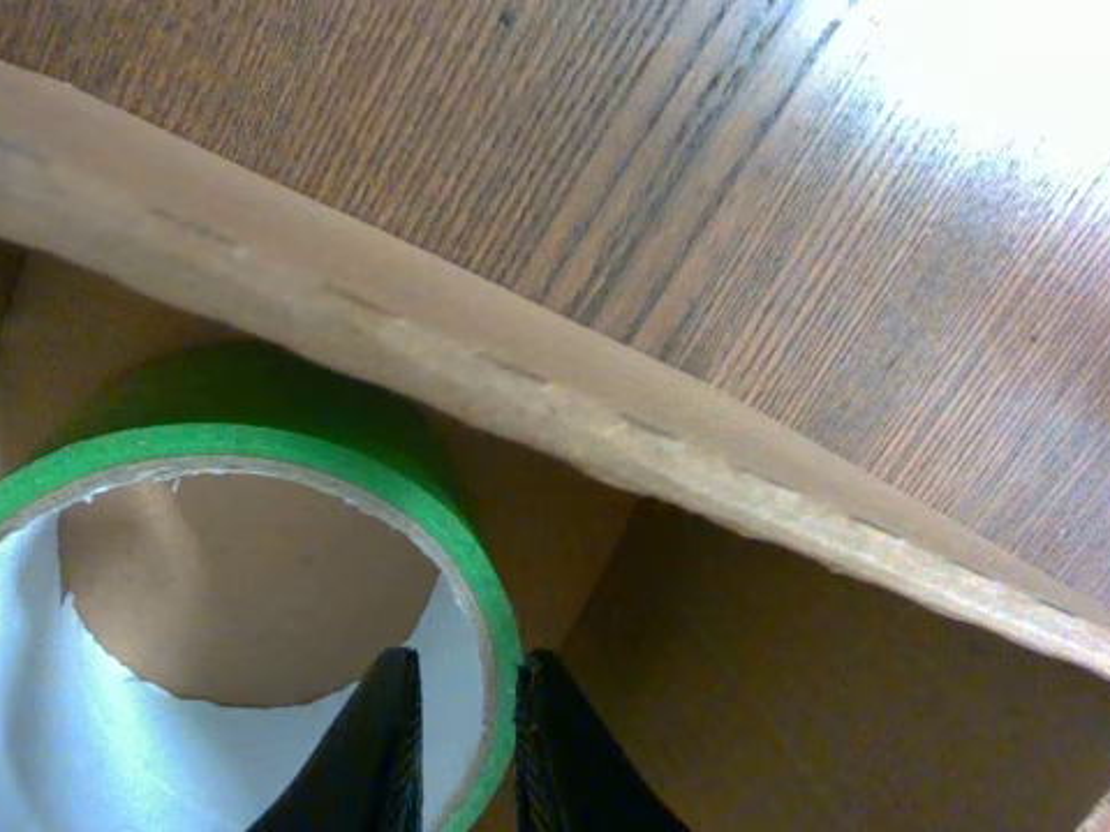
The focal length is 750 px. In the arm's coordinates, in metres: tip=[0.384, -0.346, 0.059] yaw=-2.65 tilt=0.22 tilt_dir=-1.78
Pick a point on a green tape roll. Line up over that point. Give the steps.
Green tape roll: at (234, 403)
Going straight down, the gripper lands at: (462, 636)
Gap right in the image ≈ -0.030 m
Gap up in the image ≈ 0.032 m
Image right, in the arm's axes = (cos(yaw), sin(yaw)) = (cos(-2.65), sin(-2.65)) = (-0.882, -0.472)
Image up, in the arm's axes = (-sin(yaw), cos(yaw)) = (0.472, -0.882)
Move = gap right × image right + gap up × image up = -0.030 × (-0.882, -0.472) + 0.032 × (0.472, -0.882) = (0.042, -0.014) m
Target = tip + move = (0.384, -0.346) + (0.042, -0.014) = (0.426, -0.360) m
Distance to move = √(0.042² + (-0.014)²) = 0.044 m
Lined up already (within 0.02 m)? 0.044 ≥ 0.02, so no
